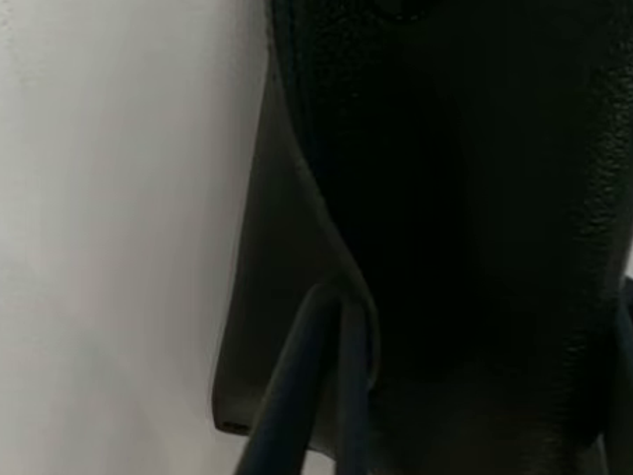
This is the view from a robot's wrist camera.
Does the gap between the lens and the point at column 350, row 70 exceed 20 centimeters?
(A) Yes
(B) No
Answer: B
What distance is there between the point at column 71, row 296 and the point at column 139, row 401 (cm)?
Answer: 2.2 centimeters
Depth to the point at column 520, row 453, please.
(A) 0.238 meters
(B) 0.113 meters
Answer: B
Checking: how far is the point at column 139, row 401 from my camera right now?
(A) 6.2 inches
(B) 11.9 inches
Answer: A
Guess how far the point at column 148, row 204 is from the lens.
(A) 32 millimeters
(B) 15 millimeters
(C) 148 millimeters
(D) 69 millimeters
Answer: C
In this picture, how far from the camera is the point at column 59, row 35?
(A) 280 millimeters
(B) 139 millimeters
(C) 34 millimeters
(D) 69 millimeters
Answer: B
